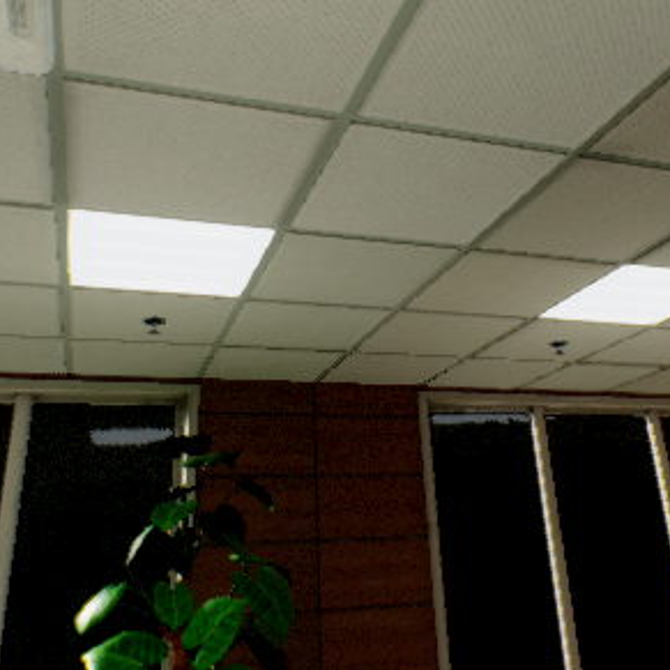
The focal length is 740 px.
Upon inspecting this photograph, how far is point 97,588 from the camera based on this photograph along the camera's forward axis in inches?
229

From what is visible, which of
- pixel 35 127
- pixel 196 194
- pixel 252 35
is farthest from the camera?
pixel 196 194

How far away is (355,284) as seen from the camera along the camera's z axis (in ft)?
14.1

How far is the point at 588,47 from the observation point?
2280mm

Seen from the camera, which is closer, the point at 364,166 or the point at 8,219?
the point at 364,166

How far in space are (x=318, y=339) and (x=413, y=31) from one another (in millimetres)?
3311

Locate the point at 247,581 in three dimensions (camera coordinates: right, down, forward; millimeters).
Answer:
(-510, 1427, 4647)

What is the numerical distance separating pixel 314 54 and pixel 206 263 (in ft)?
6.00

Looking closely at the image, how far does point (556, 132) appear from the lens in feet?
9.09

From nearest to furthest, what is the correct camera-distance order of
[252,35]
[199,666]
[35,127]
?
[252,35] < [35,127] < [199,666]

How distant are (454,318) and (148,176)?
259cm

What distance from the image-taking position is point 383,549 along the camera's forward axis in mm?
6359

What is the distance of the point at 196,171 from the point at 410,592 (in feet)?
14.7

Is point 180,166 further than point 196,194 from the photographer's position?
No

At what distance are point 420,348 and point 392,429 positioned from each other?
1244 mm

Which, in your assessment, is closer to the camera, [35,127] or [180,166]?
[35,127]

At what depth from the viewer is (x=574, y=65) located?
2.37 m

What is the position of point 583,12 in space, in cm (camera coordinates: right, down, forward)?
(76, -99, 212)

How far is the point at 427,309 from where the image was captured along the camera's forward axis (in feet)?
15.7

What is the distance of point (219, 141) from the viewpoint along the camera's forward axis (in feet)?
9.10

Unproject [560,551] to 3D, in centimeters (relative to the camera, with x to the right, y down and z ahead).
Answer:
(207, 192, 696)

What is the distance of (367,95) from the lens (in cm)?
251

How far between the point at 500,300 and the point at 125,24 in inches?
123
